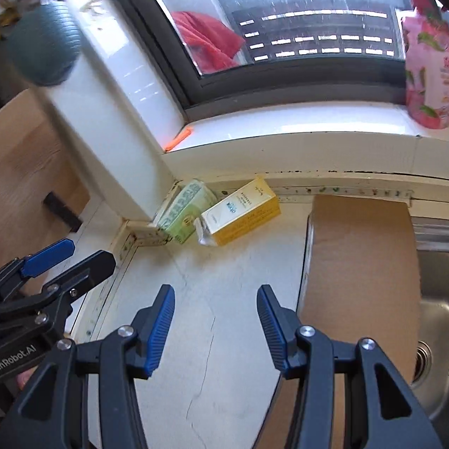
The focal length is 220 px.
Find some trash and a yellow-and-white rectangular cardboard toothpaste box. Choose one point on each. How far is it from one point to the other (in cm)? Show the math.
Trash: pixel (196, 198), depth ≈ 35.6 cm
Yellow-and-white rectangular cardboard toothpaste box: pixel (252, 204), depth ≈ 29.9 cm
Difference in the image plane ≈ 8.6 cm
Depth difference = 35.6 − 29.9 = 5.7 cm
Distance = √(difference in the image plane² + depth difference²) = √(8.6² + 5.7²) = 10.3 cm
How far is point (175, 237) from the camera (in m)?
0.36
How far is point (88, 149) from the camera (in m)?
0.27
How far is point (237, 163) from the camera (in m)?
0.33
